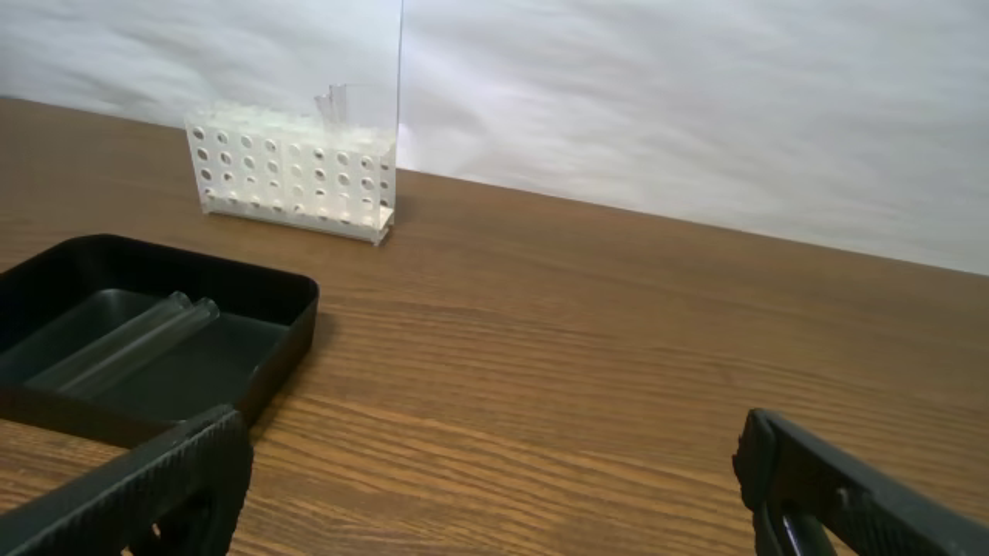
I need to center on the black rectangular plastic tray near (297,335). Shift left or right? left
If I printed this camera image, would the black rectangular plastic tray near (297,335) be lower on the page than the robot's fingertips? no
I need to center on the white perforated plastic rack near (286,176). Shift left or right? left
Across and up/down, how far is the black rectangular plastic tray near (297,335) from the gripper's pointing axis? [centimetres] 12.6 centimetres left; 10.5 centimetres down
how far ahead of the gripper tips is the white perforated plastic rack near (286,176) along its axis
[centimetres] 38.3 centimetres
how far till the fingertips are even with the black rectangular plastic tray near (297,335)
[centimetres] 18.7 centimetres
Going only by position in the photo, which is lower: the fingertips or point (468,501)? point (468,501)
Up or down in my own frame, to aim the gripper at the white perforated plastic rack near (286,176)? down
